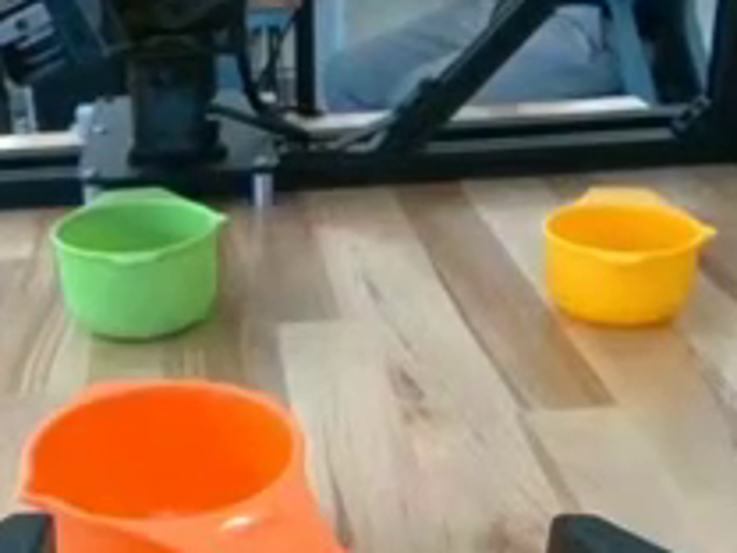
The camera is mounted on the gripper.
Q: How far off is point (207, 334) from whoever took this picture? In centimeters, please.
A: Point (207, 334) sits about 54.9 cm away.
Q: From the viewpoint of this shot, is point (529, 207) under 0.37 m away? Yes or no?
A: No.
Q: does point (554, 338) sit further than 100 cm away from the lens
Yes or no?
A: No.
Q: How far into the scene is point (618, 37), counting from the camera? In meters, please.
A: Estimated at 2.337 m.
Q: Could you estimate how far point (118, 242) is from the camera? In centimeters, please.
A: I'd say 58.0 cm.
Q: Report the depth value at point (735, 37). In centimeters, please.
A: Looks like 77.6 cm.
